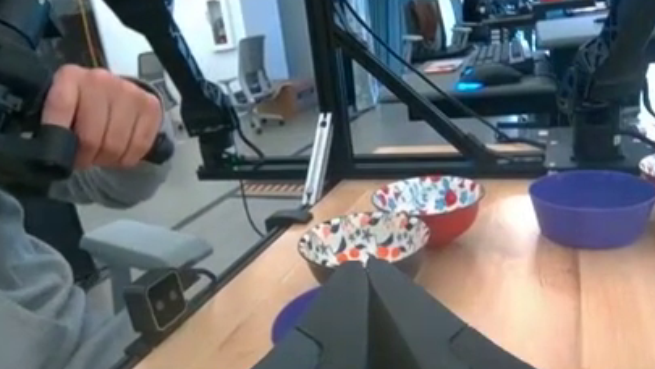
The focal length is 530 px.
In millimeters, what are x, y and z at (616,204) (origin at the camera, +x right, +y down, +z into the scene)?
(306, 22, 558)

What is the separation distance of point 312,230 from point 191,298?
13.6 cm

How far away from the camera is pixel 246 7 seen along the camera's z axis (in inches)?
191.92

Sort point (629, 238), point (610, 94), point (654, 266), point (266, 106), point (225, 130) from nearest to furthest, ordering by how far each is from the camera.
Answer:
point (654, 266) < point (629, 238) < point (610, 94) < point (225, 130) < point (266, 106)

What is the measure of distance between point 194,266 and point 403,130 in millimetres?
491

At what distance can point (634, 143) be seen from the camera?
719 mm

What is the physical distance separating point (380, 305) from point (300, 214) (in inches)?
24.02

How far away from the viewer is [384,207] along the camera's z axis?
59.7cm

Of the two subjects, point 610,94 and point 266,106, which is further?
point 266,106

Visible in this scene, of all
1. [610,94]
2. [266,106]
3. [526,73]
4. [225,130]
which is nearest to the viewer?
[610,94]

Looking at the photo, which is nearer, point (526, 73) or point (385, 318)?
point (385, 318)

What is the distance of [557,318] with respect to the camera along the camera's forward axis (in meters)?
0.417

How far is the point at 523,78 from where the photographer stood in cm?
108.2

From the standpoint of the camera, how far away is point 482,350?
0.222 ft

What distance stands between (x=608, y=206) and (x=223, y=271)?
420mm

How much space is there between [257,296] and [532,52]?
1031 mm

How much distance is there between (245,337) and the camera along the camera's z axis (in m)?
0.450

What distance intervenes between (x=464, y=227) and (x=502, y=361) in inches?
18.98

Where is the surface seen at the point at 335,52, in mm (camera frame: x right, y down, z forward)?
(11, -191, 767)

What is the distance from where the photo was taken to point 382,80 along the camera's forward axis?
0.768m

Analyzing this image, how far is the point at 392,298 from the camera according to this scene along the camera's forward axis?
3.35 inches

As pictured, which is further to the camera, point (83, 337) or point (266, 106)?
point (266, 106)

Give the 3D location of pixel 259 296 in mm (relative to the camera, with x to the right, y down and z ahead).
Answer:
(-67, 110, 511)
